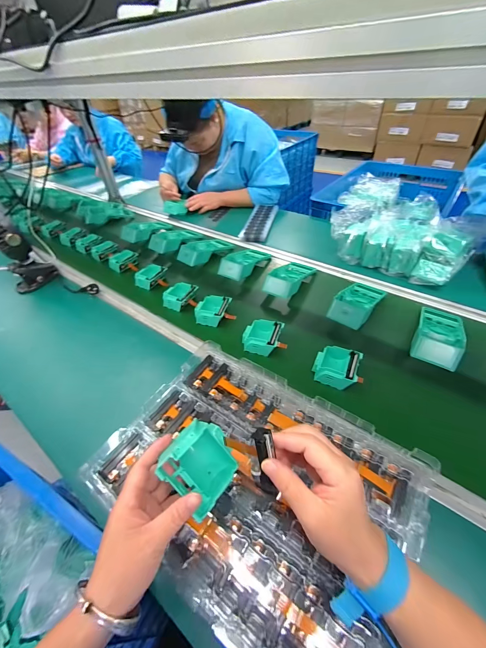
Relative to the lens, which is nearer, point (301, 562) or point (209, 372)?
point (301, 562)

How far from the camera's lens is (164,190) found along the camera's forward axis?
1169mm

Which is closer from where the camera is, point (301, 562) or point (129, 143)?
point (301, 562)

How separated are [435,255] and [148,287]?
80.4 centimetres

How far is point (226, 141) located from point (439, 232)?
89.8cm

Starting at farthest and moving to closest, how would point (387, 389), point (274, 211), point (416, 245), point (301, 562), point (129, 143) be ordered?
point (129, 143) → point (274, 211) → point (416, 245) → point (387, 389) → point (301, 562)

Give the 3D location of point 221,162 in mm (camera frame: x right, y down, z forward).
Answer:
(-93, -707, 1201)

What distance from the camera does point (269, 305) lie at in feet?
2.419

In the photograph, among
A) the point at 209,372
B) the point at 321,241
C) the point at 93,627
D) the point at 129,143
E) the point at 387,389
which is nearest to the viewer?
the point at 93,627

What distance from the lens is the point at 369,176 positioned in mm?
1549

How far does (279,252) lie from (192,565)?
813mm

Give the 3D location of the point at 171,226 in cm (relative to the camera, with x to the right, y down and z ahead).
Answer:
(-29.4, -40.3, 113.6)

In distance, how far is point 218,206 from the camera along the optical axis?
1.208m

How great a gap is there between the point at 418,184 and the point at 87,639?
1982mm

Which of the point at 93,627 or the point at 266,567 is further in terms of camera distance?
the point at 266,567

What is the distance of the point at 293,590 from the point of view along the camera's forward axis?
0.952ft

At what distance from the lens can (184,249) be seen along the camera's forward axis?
34.85 inches

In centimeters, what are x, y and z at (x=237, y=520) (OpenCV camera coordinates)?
(-0.6, 23.9, 33.4)

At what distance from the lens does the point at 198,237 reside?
3.429 feet

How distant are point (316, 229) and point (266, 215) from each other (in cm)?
28.0

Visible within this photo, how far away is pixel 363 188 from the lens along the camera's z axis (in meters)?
1.363

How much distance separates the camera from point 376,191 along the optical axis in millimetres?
1367

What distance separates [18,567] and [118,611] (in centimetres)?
34.6
